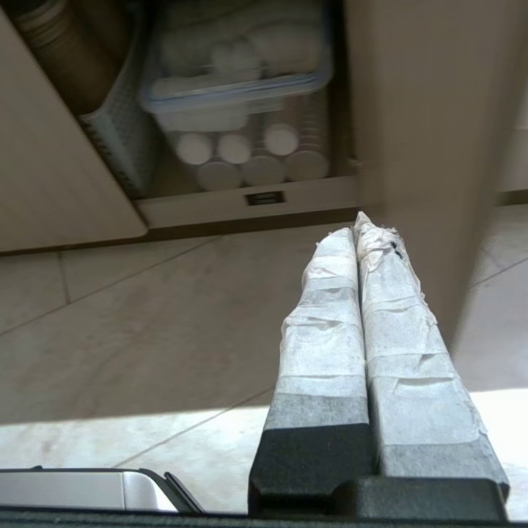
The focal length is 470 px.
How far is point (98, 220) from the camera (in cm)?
86.9
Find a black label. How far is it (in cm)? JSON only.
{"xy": [258, 199], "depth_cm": 87.0}
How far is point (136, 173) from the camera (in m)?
0.884
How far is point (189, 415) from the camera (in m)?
0.754
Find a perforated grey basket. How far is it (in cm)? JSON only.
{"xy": [121, 129], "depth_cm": 81.8}
